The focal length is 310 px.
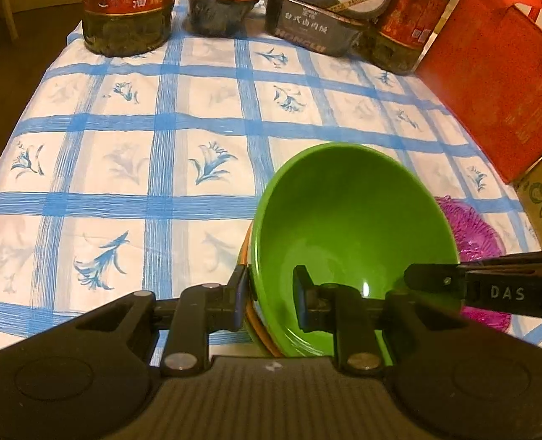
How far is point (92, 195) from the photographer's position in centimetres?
28.0

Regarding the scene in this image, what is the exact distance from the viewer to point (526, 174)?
0.47 m

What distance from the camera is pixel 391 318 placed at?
3.61 inches

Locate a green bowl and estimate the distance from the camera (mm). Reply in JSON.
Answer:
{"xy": [348, 240], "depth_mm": 228}

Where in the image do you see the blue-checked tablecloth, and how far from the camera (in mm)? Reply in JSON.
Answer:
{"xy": [155, 140], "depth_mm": 334}

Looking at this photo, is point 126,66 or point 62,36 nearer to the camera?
point 126,66

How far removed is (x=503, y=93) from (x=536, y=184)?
0.621 ft

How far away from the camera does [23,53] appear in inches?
38.12

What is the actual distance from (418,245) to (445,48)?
544mm

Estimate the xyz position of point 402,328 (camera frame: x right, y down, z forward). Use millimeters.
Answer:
(37, 31, 80)

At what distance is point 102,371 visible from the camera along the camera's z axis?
5.4 cm

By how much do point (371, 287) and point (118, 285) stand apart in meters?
0.21

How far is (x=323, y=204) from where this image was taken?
21.7 centimetres

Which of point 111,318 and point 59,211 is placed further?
point 59,211

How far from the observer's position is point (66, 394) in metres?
0.04

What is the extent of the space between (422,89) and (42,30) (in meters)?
1.74

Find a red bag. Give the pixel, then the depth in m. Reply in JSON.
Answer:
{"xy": [508, 73], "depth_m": 0.403}

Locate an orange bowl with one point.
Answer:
[255, 318]

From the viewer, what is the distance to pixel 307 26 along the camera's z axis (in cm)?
47.9

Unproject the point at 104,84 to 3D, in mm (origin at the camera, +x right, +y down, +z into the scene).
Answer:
(-231, -183, 359)
